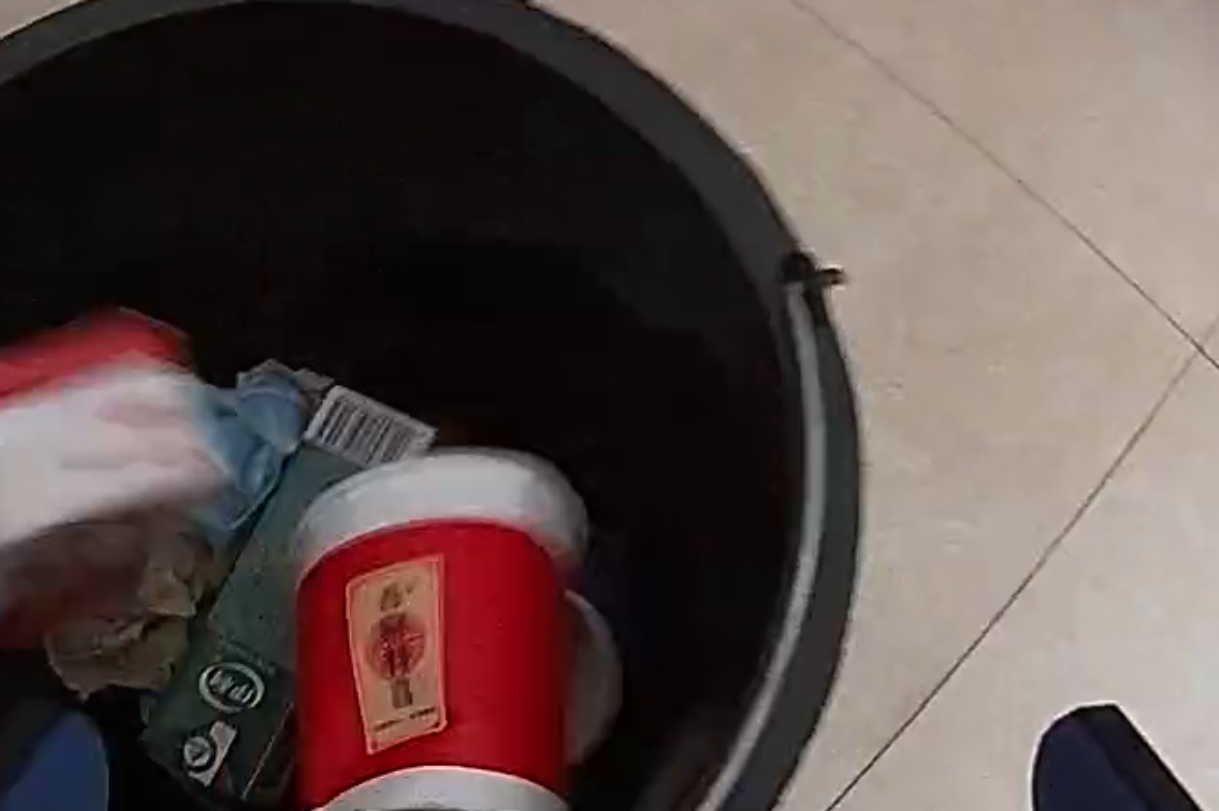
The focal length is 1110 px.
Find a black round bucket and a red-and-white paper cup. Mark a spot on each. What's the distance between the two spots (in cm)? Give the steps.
Black round bucket: at (397, 183), depth ≈ 30.2 cm
Red-and-white paper cup: at (428, 600), depth ≈ 25.0 cm
Offset in the image plane ≈ 10.6 cm
Depth offset = 30.2 − 25.0 = 5.2 cm
Total distance = √(offset in the image plane² + depth offset²) = √(10.6² + 5.2²) = 11.8 cm
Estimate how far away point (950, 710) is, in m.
0.423
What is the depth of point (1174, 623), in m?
0.440
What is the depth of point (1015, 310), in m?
0.498
